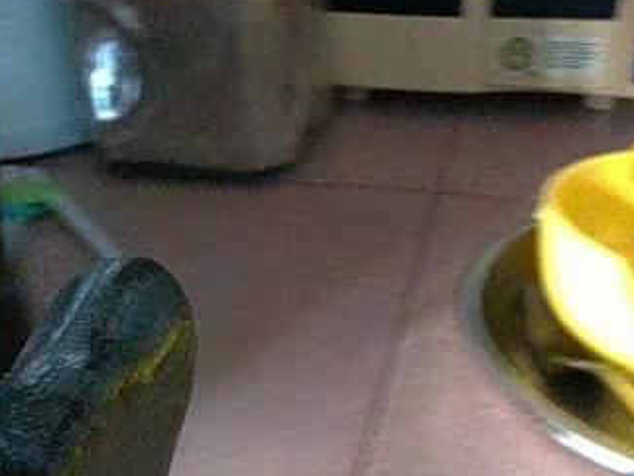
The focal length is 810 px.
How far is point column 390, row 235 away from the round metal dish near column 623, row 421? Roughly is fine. 16 centimetres
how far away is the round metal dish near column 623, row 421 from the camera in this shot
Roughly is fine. 22 centimetres
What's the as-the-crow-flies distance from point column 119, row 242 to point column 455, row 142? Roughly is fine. 19 centimetres
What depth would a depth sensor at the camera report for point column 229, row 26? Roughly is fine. 37 centimetres
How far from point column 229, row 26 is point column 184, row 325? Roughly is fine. 29 centimetres
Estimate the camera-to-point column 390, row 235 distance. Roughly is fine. 36 centimetres
